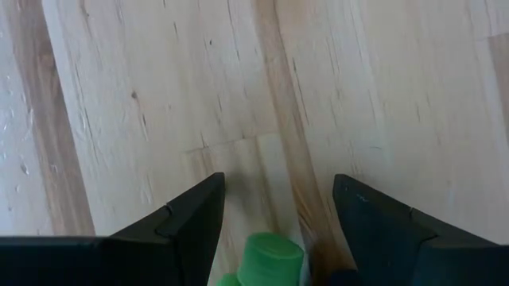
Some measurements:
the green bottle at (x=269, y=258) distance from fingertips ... 2.8 centimetres
